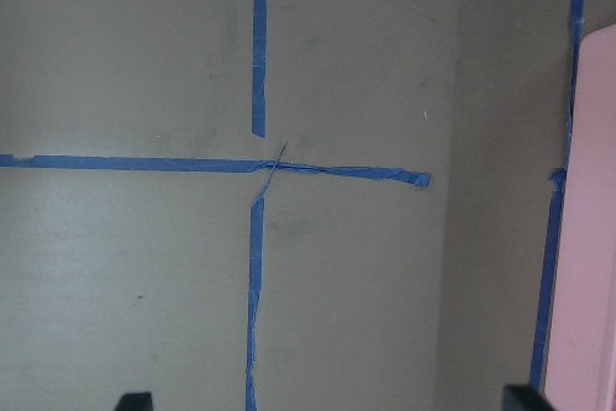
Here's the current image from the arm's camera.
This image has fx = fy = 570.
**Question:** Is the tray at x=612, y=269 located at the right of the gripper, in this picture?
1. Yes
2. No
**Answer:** 1. Yes

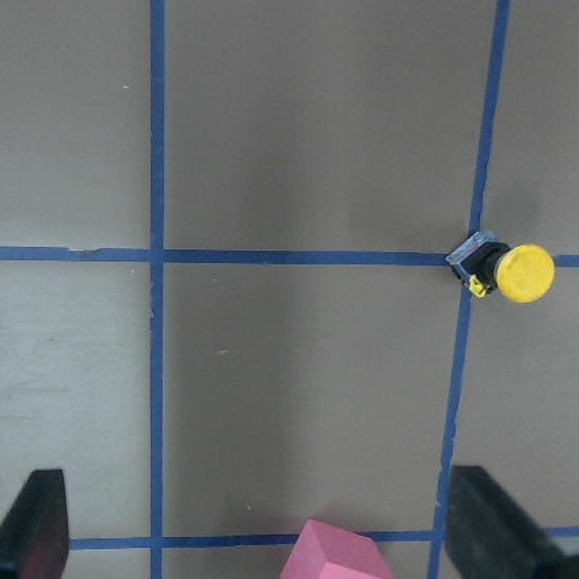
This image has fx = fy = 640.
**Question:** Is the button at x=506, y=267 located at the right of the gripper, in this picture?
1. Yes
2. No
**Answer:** 1. Yes

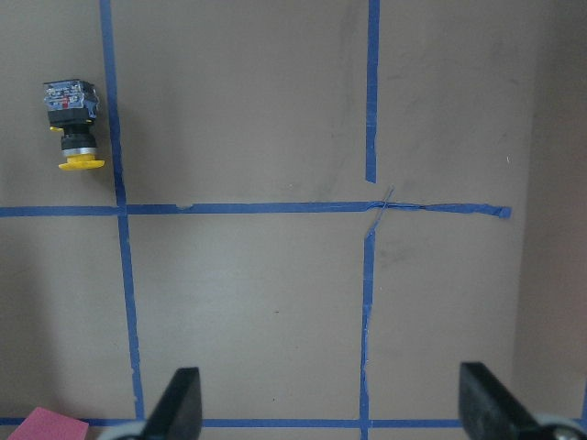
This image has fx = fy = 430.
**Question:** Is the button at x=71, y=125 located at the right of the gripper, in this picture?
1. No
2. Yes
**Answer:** 1. No

